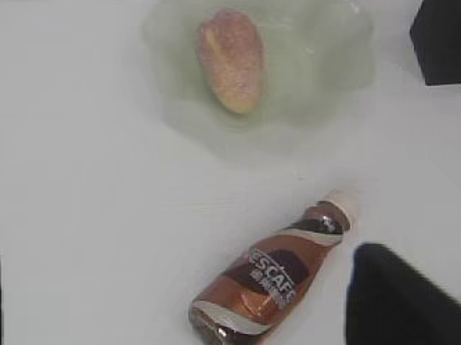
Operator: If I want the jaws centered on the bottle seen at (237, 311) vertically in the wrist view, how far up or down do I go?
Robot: Down by 23.8 cm.
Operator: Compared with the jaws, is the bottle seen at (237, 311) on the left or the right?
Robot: Right.
